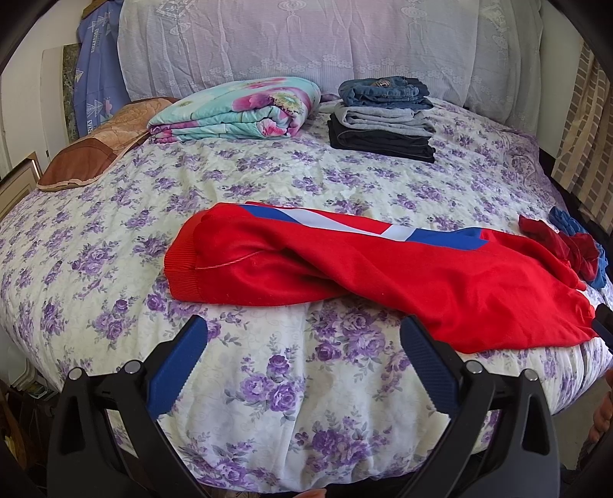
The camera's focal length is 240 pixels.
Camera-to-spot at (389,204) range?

Its depth is about 33.9 centimetres.

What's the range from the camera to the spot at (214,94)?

The depth is 56.7 centimetres.

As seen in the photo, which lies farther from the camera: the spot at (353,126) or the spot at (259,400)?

It would be the spot at (353,126).

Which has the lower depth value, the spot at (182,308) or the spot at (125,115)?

It's the spot at (182,308).

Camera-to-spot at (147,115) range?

Roughly 57.6 centimetres from the viewpoint.

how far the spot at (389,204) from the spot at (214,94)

Estimated: 61.9 centimetres.

